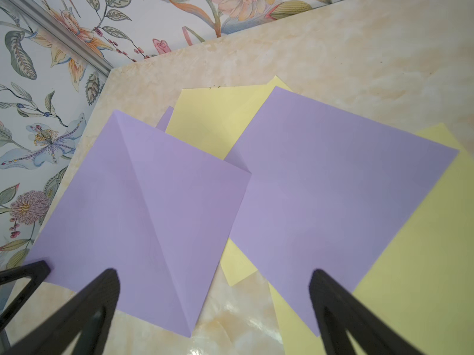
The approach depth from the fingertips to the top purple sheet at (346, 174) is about 12.7 cm.
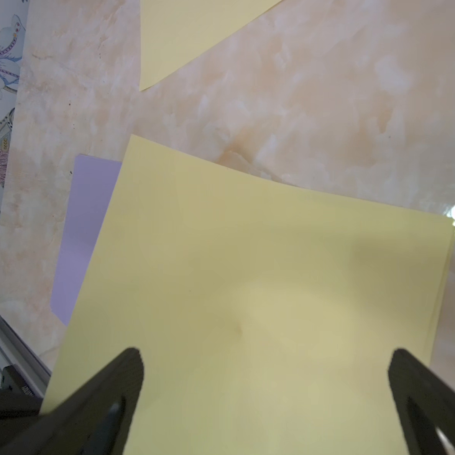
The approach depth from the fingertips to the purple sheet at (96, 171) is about 24.8 cm.
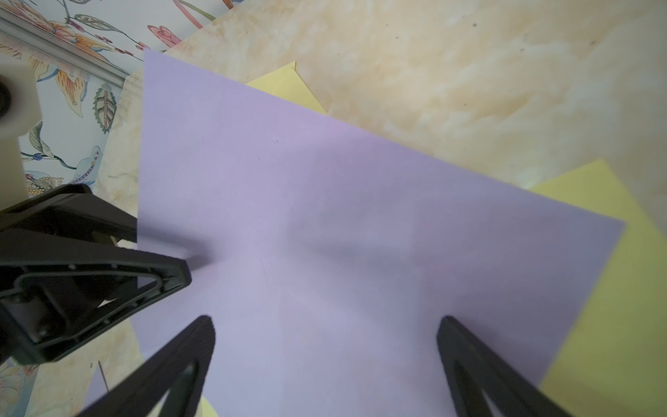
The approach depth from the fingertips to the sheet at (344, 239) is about 4.2 cm.
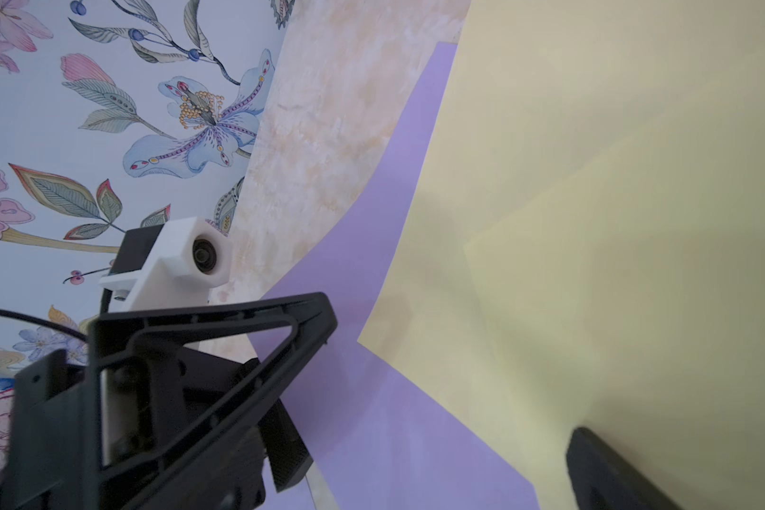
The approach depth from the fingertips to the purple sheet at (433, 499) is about 1.5 cm.
